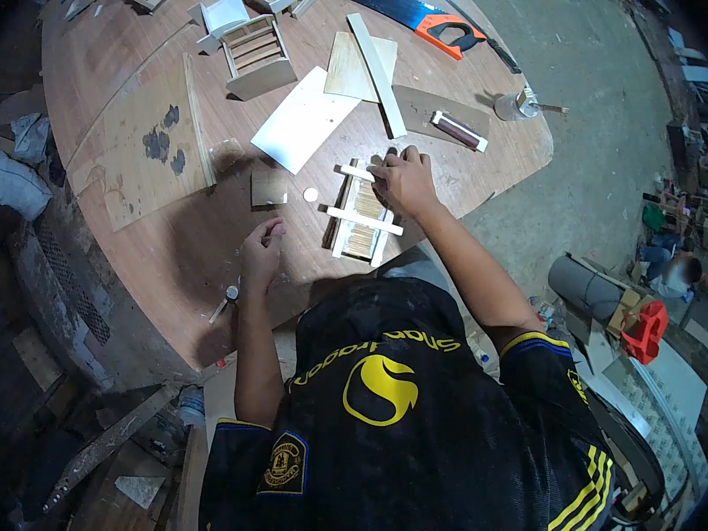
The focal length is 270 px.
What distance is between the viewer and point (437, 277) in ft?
2.11

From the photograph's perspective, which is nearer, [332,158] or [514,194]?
[332,158]

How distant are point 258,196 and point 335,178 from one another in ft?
0.55

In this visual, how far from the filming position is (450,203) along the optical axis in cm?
57.7

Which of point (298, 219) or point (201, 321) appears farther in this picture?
point (201, 321)

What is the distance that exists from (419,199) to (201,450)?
2362 mm

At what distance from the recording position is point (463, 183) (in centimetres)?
56.6

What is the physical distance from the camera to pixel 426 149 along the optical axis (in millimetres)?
536

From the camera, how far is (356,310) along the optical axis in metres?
0.44

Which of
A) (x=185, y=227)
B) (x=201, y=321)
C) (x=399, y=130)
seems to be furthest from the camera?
(x=201, y=321)

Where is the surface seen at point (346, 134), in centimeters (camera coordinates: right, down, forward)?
(-1.4, -27.0, 51.4)

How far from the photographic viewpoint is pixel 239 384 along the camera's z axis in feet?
1.25

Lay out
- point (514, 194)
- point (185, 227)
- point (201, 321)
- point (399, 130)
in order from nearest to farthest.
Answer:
point (399, 130)
point (185, 227)
point (201, 321)
point (514, 194)

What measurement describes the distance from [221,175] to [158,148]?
0.20 m

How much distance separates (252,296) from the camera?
0.41m

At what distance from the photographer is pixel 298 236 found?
0.58 m

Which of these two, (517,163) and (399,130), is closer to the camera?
(399,130)

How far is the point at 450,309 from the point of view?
55.7 cm

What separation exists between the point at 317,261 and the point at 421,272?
0.25m

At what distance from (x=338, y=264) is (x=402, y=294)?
177 millimetres

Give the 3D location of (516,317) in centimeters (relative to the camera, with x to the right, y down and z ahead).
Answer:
(22.1, 6.9, 31.8)

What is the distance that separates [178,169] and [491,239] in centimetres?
151.4

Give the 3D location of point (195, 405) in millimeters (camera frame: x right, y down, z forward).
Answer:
(-1063, 932, 1426)
